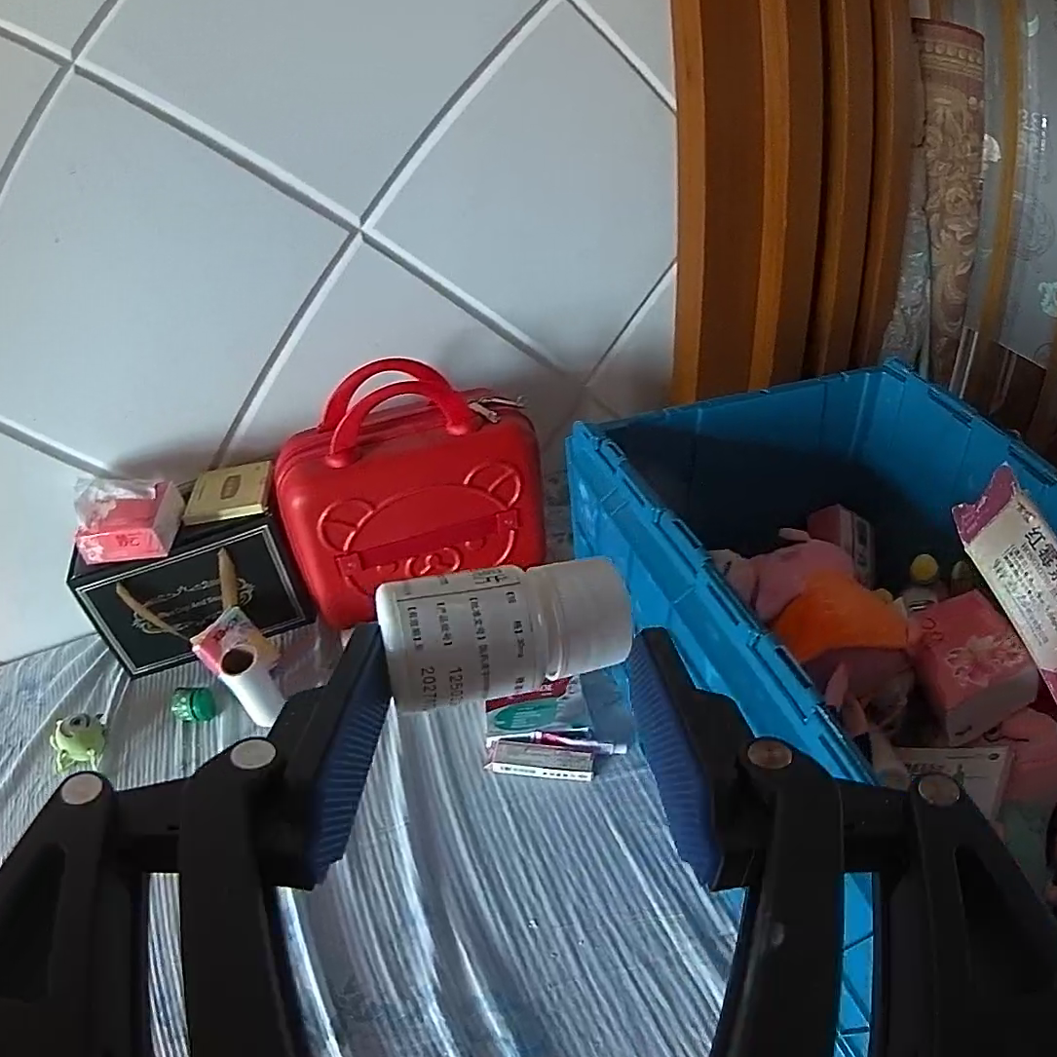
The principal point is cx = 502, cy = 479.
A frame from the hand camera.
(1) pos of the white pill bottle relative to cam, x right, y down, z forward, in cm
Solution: (0.0, 2.8, 11.2)
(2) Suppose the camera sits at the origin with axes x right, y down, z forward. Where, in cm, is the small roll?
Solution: (-27.3, 20.4, 56.2)
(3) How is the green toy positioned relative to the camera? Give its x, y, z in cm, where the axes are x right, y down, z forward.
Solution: (-50.6, 29.5, 53.2)
